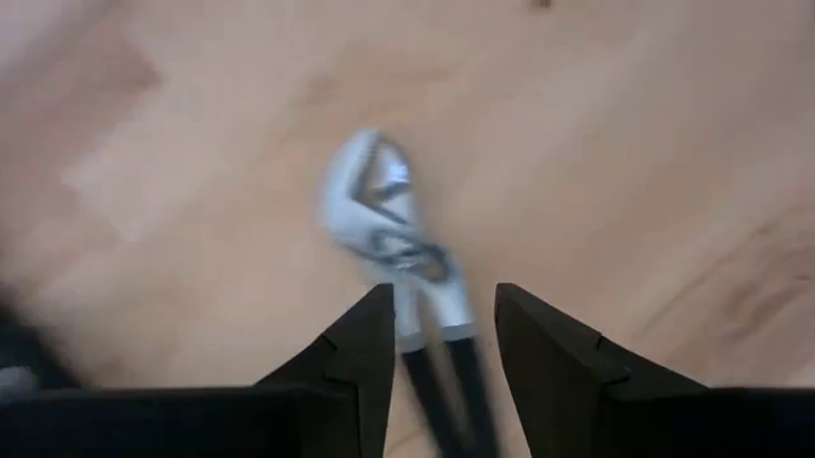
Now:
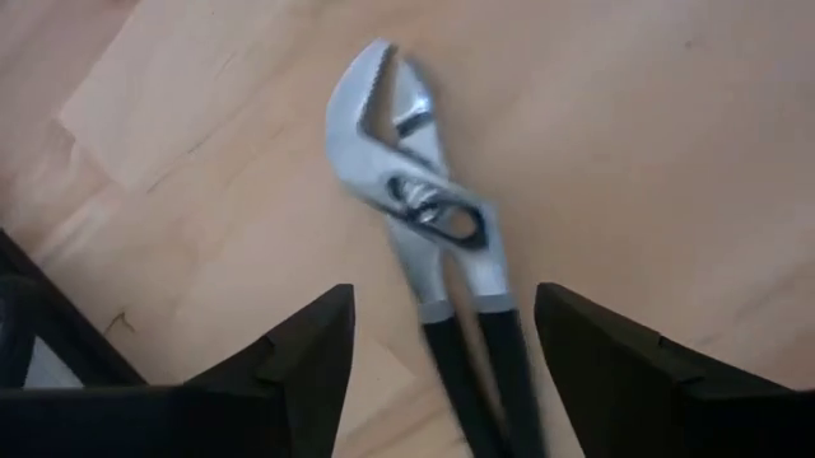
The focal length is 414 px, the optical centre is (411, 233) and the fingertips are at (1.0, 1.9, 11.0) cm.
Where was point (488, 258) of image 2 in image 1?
[452, 295]
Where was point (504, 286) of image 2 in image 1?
[466, 317]
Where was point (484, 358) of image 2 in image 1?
[450, 382]
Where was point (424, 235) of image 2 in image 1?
[400, 279]
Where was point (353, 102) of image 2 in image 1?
[344, 174]
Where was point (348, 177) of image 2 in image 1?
[337, 231]
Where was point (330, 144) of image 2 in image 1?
[323, 205]
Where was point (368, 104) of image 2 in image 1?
[355, 176]
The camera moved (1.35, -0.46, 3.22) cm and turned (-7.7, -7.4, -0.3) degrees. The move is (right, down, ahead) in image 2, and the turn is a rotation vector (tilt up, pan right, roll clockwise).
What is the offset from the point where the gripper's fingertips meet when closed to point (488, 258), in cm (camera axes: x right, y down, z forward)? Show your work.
In image 1: (452, 295)
Lens distortion: small, but the shift is too small to rely on once the turn is undone
Depth by eye ≈ 13.1 cm
Right of the camera = (x − centre x) × depth ÷ focal length = (488 − 411) × 13.1 ÷ 414 = 2.4 cm
Down from the camera = (y − centre y) × depth ÷ focal length = (258 − 233) × 13.1 ÷ 414 = 0.8 cm
Offset = (right, down, depth) − fingertips = (2.4, 0.8, 13.1) − (1.0, 1.9, 11.0) = (1.4, -1.1, 2.1) cm
Is that point where the fingertips would close? no
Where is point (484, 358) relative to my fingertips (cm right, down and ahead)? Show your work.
In image 1: (450, 382)
Lens distortion: small
Corrected for the turn = (450, 382) rotated by (7.7, 7.4, 0.3) degrees = (502, 324)
Parallax in y = 324 − 358 = -34 px
Pixels from centre = 324 − 233 = 91 px
Depth = (focal length × move down − pixels from centre × move ahead) ÷ parallax = (414 × (-0.46) − 91 × 3.22) ÷ (-34) = (-190.44 − 293.02) ÷ (-34) = -483.46 ÷ (-34) = 14.2 cm
Right of the camera = (x − centre x) × depth ÷ focal length = (484 − 411) × 14.2 ÷ 414 = 2.5 cm
Down from the camera = (y − centre y) × depth ÷ focal length = (358 − 233) × 14.2 ÷ 414 = 4.3 cm
Offset = (right, down, depth) − fingertips = (2.5, 4.3, 14.2) − (1.0, 1.9, 11.0) = (1.5, 2.4, 3.2) cm
Is that point where the fingertips would close? no
